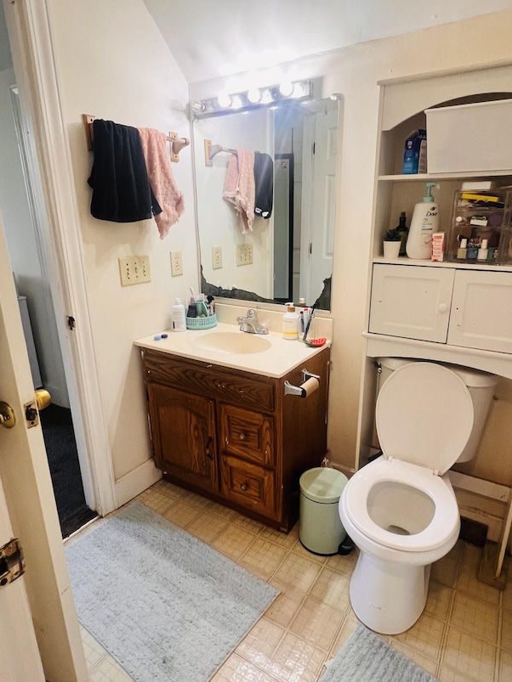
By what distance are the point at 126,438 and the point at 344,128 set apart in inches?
67.6

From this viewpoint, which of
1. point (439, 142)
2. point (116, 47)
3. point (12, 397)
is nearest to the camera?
point (12, 397)

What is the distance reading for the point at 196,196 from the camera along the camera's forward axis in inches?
85.5

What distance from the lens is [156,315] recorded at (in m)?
2.08

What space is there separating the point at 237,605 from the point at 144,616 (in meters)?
0.34

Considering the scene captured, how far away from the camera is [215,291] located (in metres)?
2.26

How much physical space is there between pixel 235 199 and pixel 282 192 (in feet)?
0.90

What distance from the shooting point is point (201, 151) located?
2114mm

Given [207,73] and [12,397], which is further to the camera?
[207,73]

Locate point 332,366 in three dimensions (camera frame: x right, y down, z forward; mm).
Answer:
(369, 122, 1982)

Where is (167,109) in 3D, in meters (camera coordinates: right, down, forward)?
(-0.42, -1.09, 1.95)

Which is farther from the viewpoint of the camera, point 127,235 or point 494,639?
point 127,235

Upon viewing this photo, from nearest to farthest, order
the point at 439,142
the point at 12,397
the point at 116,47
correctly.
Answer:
the point at 12,397 → the point at 439,142 → the point at 116,47

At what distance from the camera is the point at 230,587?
161 cm

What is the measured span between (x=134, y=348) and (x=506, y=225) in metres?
1.61

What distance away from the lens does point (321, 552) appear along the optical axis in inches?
68.4

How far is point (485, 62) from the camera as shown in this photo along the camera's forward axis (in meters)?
1.23

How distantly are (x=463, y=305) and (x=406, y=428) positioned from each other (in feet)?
1.75

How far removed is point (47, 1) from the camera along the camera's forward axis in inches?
56.3

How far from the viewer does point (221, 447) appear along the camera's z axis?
1.86 meters

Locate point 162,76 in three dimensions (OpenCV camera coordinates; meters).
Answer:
(-0.43, -1.21, 1.90)

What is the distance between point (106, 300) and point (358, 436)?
1236 millimetres
